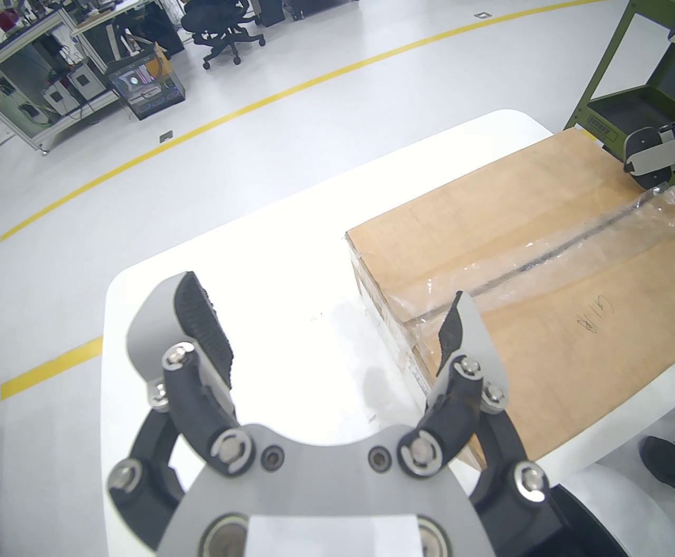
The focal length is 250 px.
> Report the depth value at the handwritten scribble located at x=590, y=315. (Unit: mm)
That's 190 mm.
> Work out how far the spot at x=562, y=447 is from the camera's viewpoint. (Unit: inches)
It's roughly 11 in from the lens.
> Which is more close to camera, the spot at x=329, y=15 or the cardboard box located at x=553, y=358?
The nearer one is the cardboard box located at x=553, y=358.
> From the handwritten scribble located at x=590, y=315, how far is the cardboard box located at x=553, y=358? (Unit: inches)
About 2 in, straight-line.
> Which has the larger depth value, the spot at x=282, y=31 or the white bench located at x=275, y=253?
That's the spot at x=282, y=31.
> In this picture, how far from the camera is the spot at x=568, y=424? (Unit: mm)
The camera is 164 mm from the spot at x=568, y=424.
